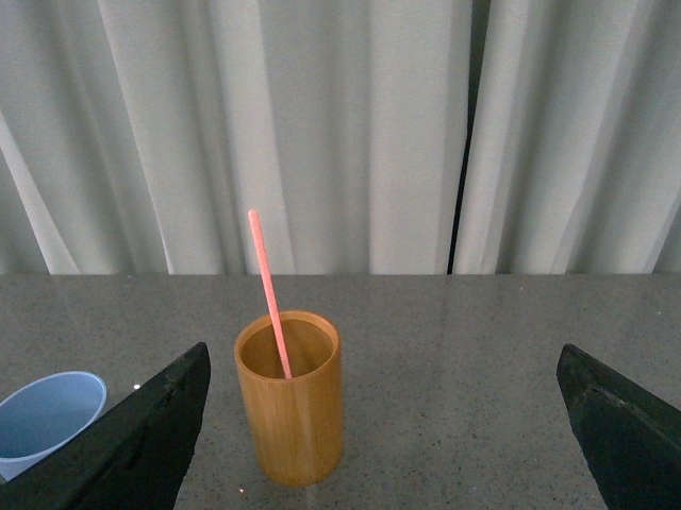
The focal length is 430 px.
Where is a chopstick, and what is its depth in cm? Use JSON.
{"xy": [268, 290], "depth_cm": 34.0}
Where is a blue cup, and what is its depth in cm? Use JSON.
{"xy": [46, 420], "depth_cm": 32.8}
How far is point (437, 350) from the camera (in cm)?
49.6
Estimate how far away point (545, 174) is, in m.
0.58
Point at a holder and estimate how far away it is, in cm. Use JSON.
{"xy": [289, 404], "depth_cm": 29.8}
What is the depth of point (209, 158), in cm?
59.4
